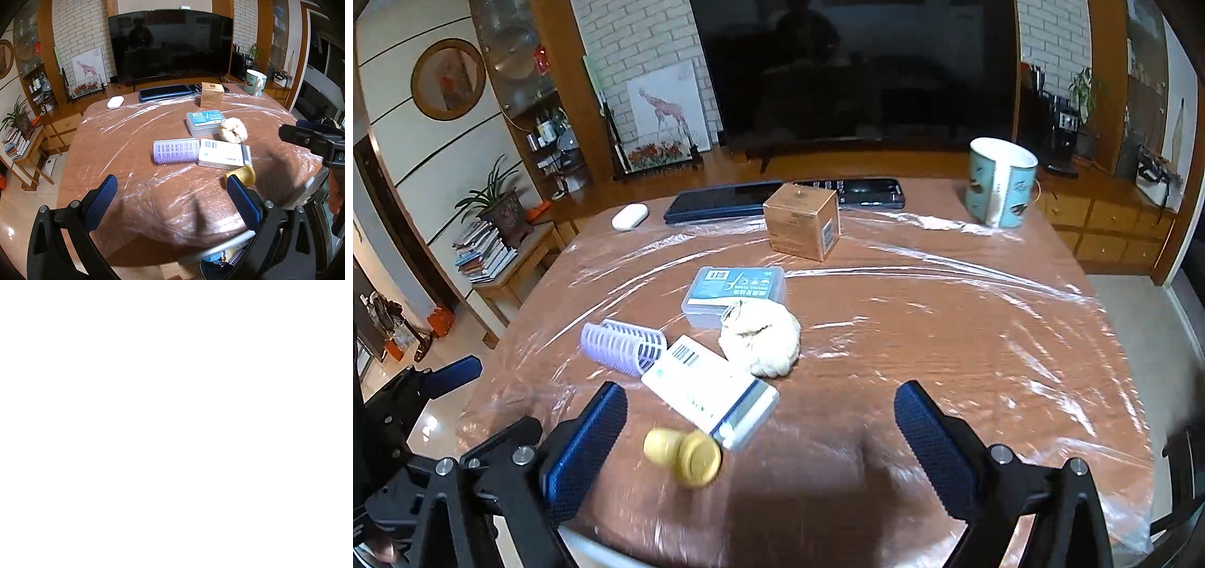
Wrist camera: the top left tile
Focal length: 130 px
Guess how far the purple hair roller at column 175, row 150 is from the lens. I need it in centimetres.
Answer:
Approx. 19.7 centimeters
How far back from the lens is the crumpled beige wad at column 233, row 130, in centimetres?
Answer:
Approx. 22.7 centimeters
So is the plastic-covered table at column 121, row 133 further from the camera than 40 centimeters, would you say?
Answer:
No
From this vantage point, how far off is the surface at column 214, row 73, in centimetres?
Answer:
Approx. 129.0 centimeters
